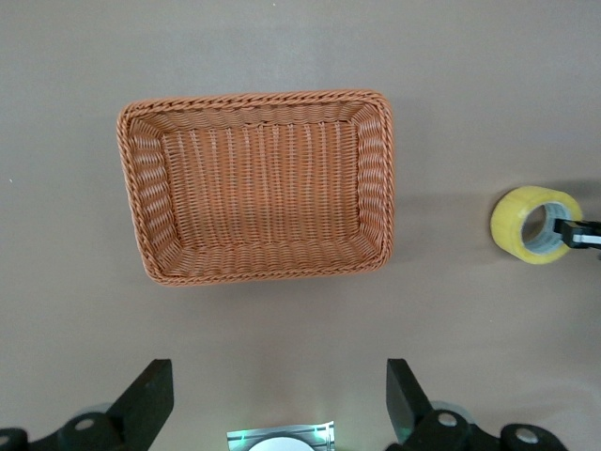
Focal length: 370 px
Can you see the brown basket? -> yes
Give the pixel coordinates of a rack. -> not in frame
